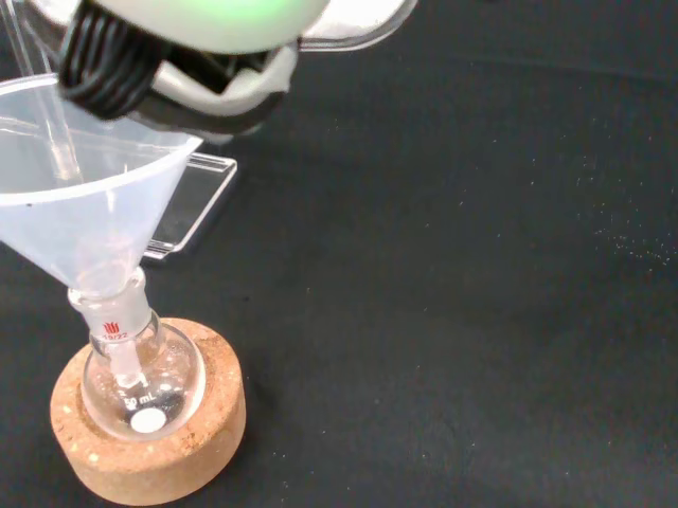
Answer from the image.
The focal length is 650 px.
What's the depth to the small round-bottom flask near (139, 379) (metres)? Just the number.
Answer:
0.253
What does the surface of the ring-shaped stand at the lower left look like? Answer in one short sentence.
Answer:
It is tan with a speckled, grainy texture.
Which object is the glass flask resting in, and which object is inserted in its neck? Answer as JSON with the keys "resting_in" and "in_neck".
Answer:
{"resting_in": "cork ring", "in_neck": "funnel"}
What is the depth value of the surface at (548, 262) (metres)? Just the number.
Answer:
0.379
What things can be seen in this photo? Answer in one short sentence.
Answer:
A plastic funnel, a glass flask, a cork ring, a clear bent piece behind the funnel and part of a gripper are in view on a black surface.
